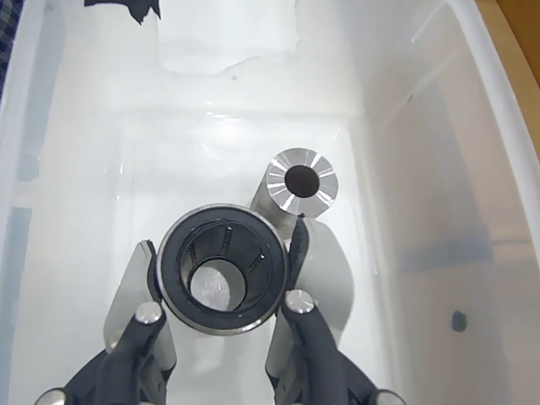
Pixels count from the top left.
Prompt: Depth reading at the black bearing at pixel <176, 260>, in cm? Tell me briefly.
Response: It's roughly 10.8 centimeters from the lens.

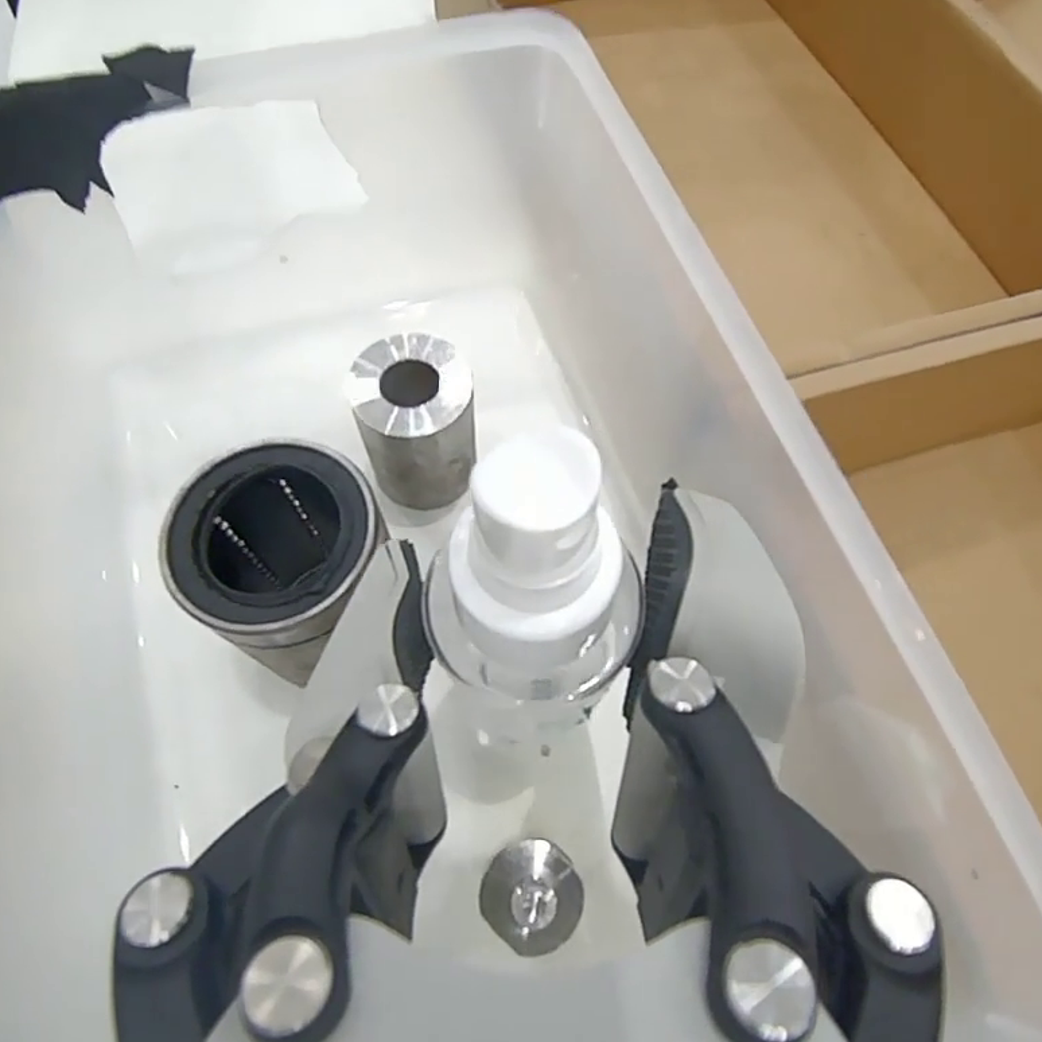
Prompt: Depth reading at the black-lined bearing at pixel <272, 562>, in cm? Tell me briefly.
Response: It's roughly 19.2 centimeters from the lens.

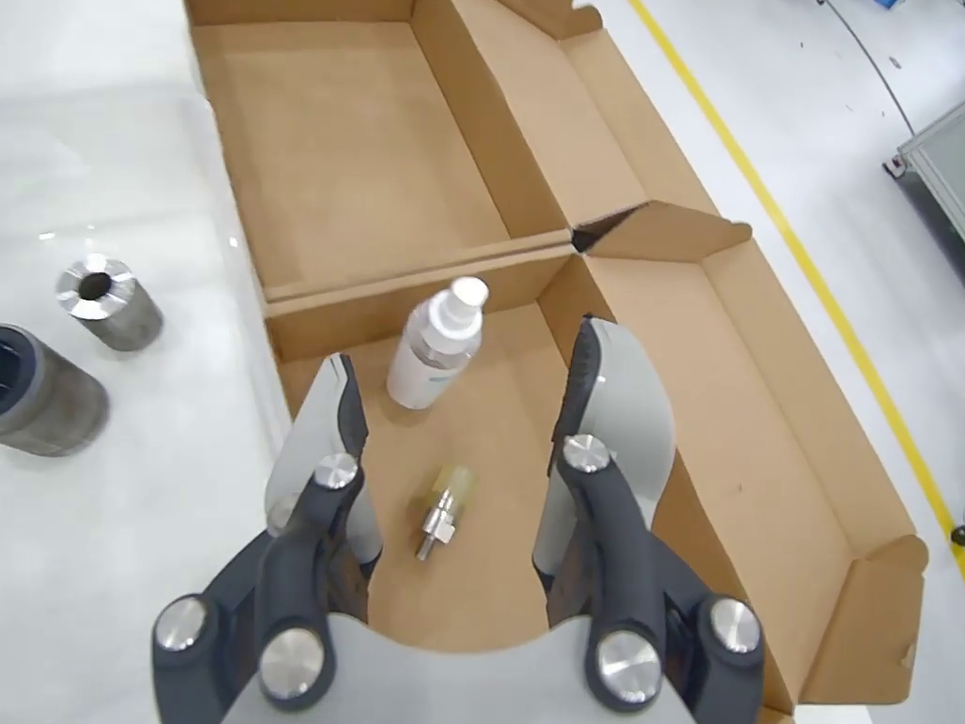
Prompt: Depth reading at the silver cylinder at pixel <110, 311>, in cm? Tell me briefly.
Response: It's roughly 23.3 centimeters from the lens.

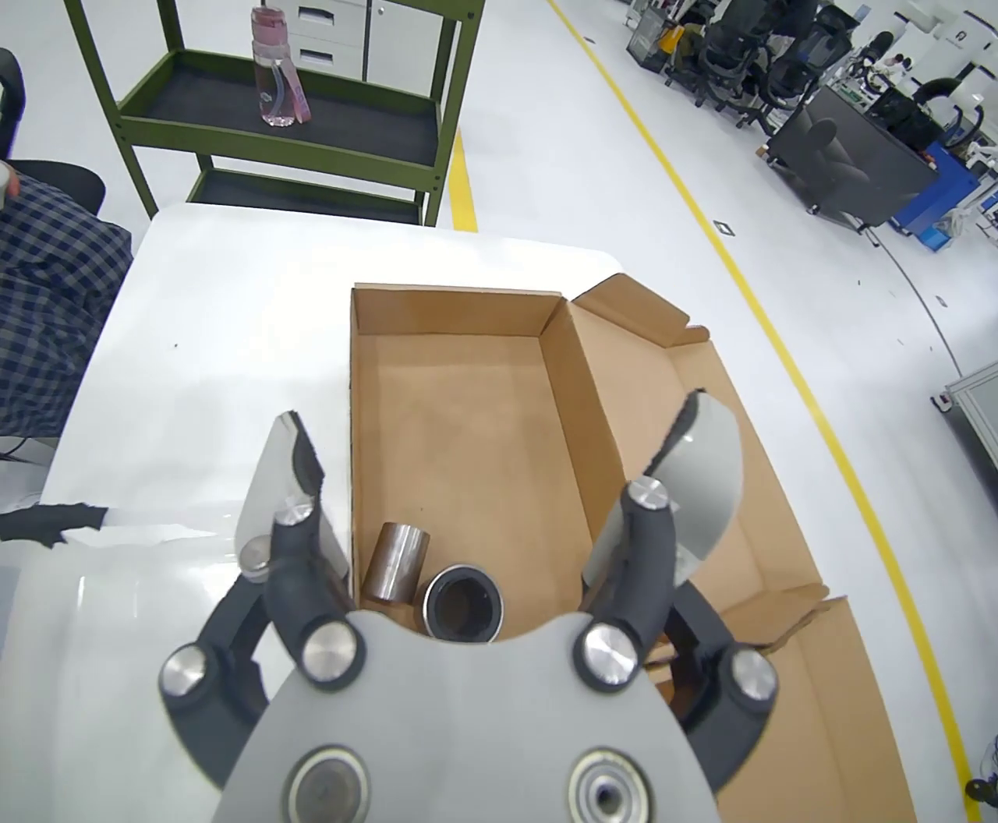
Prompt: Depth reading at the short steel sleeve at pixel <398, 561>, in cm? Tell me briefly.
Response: It's roughly 25.8 centimeters from the lens.

